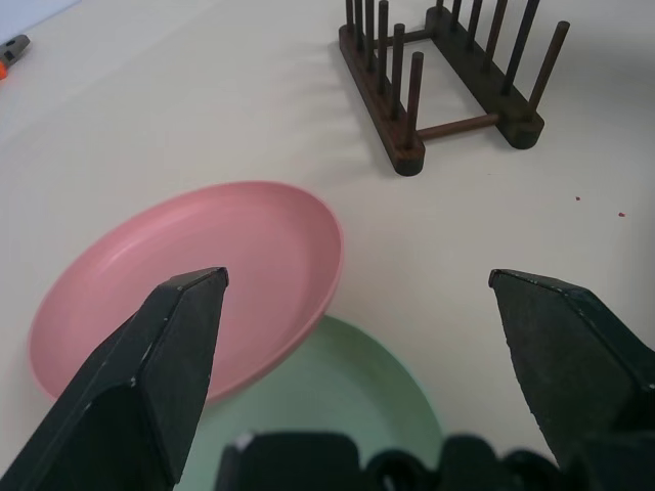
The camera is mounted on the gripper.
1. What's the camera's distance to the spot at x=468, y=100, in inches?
13.7 in.
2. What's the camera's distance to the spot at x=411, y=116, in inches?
11.8 in.
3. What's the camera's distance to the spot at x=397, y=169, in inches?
12.0 in.
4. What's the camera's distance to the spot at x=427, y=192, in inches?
11.2 in.
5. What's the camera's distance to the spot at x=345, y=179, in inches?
11.9 in.
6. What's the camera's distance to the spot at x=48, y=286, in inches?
11.3 in.
